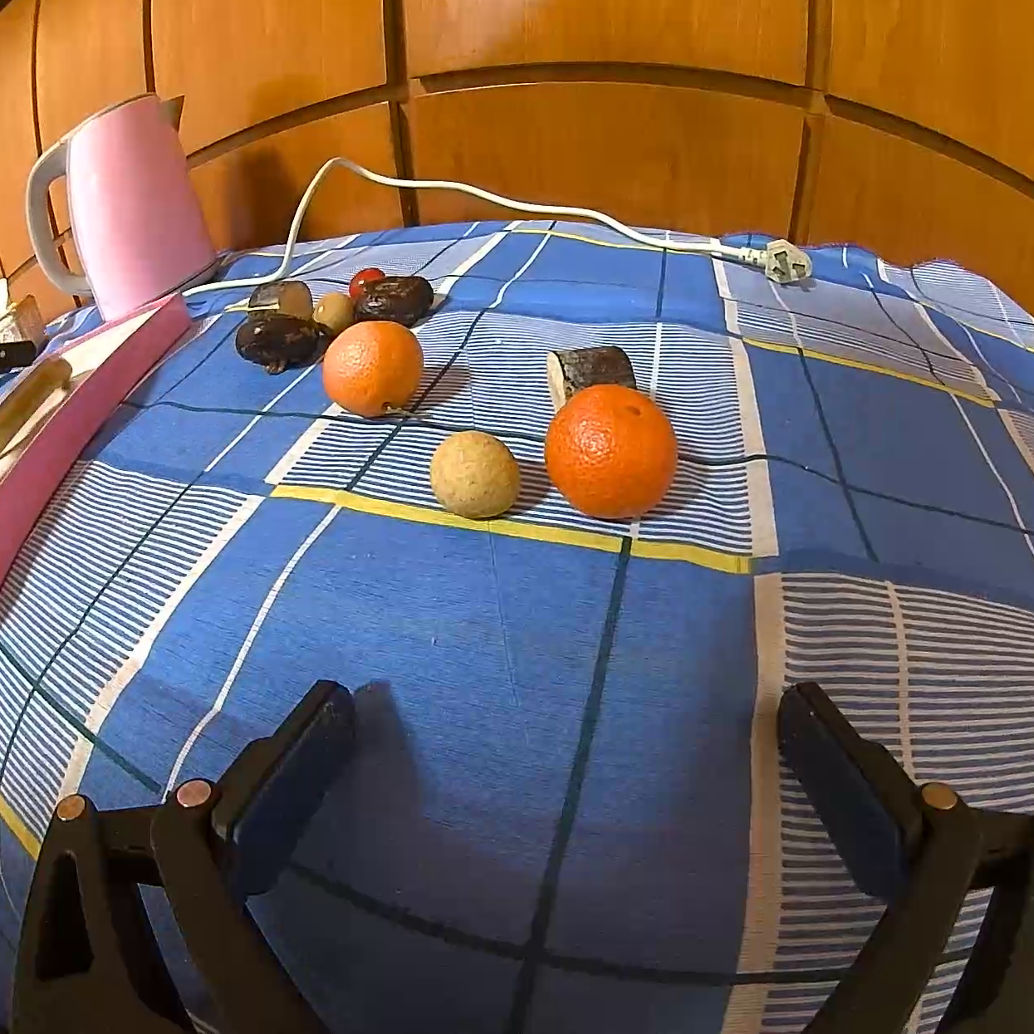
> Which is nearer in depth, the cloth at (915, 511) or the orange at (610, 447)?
The orange, by the look of it.
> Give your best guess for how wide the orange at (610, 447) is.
I'd put it at 38 mm.
